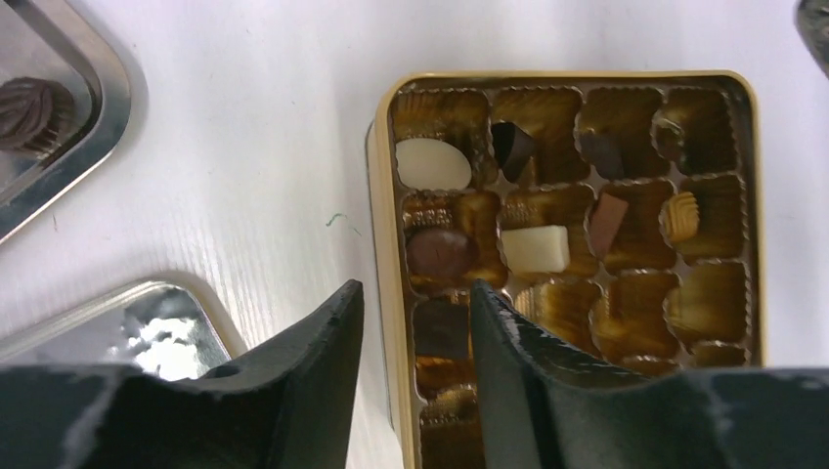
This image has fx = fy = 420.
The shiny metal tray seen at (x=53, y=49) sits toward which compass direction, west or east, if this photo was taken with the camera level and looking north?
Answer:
west
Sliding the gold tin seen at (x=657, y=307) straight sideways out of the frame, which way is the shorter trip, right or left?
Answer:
right
